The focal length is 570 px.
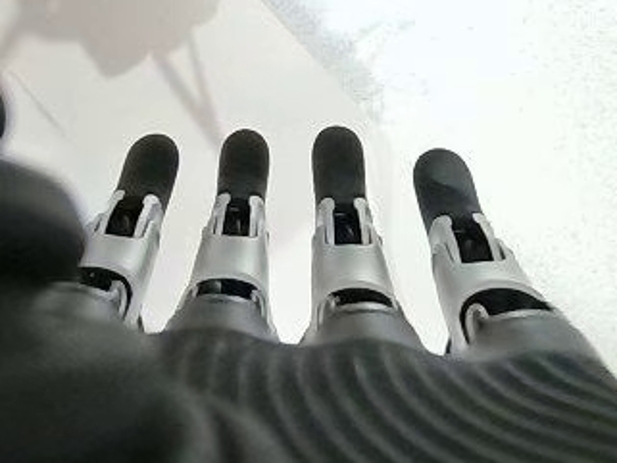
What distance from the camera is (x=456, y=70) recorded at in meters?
0.588

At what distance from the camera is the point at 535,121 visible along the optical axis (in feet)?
2.058

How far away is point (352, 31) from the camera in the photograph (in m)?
0.561

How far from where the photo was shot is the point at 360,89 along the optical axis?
601 millimetres

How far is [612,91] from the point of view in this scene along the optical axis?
607 mm

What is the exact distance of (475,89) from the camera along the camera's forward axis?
602mm

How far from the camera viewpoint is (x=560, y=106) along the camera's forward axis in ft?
2.022

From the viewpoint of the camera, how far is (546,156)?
0.651 meters

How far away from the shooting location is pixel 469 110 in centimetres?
61.7

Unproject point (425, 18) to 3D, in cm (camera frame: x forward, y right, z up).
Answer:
(55.6, 11.5, 20.9)
